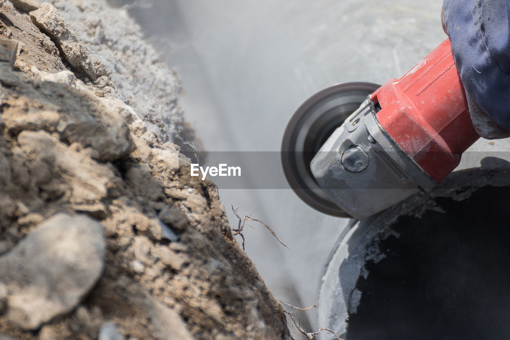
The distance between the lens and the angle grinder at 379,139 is 453 millimeters.
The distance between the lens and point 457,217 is 535 millimeters.
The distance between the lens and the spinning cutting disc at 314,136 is 628 millimeters.
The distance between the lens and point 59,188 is 289 millimeters.
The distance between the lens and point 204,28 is 809 millimeters.
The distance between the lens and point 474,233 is 523 millimeters.
